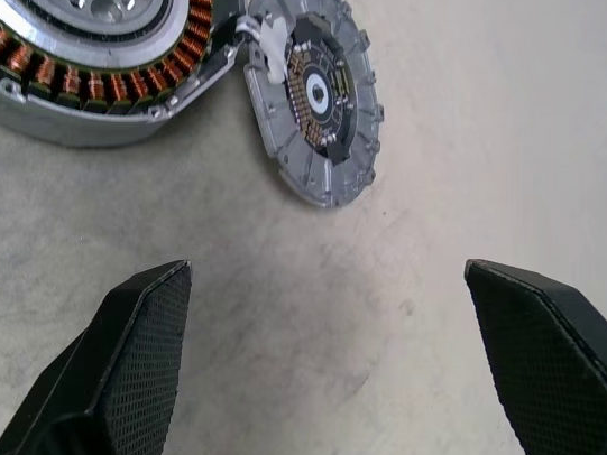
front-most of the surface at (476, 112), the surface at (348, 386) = The surface at (348, 386)
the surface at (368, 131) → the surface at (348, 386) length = 106 mm
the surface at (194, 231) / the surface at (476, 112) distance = 207 mm
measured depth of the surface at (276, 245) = 161 mm
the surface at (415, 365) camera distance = 206 mm
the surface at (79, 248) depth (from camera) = 117 mm
